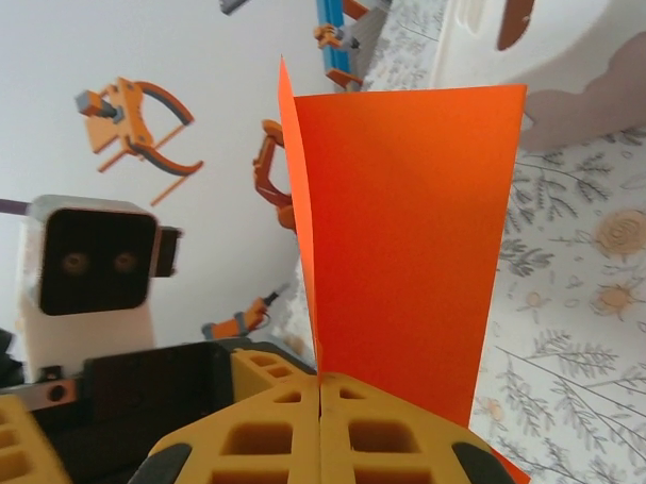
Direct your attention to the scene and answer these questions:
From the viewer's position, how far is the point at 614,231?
241 millimetres

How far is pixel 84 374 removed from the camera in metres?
0.158

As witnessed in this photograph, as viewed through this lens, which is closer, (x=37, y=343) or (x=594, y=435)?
(x=37, y=343)

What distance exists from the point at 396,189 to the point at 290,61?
2.033ft

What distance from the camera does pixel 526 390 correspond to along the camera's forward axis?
0.259 m

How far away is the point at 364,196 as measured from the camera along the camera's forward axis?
11.5 cm

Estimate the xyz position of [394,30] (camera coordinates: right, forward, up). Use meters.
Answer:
(0.100, 0.590, 0.299)

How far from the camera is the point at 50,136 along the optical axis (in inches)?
22.07

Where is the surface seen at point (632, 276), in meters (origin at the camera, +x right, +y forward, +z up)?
(0.167, 0.226, -0.018)

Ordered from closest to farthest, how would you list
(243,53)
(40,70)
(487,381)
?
(487,381) → (40,70) → (243,53)

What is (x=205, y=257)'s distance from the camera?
670 millimetres

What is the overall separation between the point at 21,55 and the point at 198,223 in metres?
0.312

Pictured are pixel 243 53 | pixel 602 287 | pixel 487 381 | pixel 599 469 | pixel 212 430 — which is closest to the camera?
pixel 212 430

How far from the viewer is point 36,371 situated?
0.154 metres

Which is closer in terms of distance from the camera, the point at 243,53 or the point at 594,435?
the point at 594,435

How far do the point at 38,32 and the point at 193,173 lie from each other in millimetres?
260

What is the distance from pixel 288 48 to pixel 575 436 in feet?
2.070

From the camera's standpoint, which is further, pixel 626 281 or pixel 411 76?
pixel 411 76

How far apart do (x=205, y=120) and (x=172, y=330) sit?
0.335m

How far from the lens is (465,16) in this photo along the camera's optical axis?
0.286m

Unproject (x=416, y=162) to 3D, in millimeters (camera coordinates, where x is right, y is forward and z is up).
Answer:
(25, 114, 22)

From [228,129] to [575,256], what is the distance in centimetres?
52.7

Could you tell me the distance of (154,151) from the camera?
615 mm
